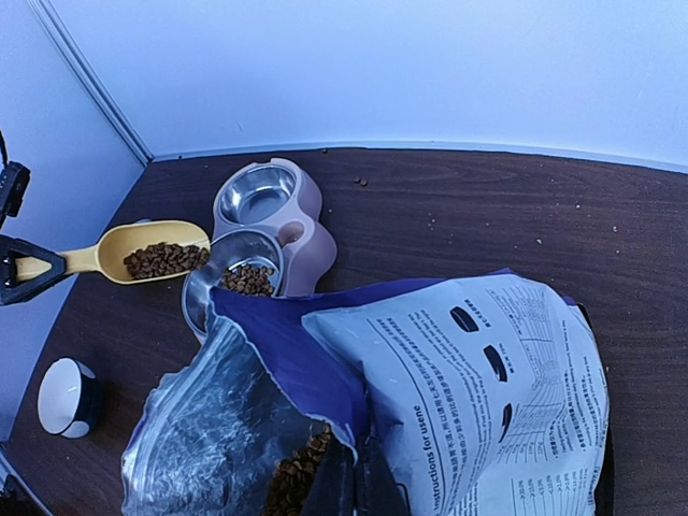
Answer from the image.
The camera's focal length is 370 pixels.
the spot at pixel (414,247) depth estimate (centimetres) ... 44.0
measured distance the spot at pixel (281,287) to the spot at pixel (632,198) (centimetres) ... 48.0
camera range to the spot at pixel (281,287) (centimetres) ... 37.7
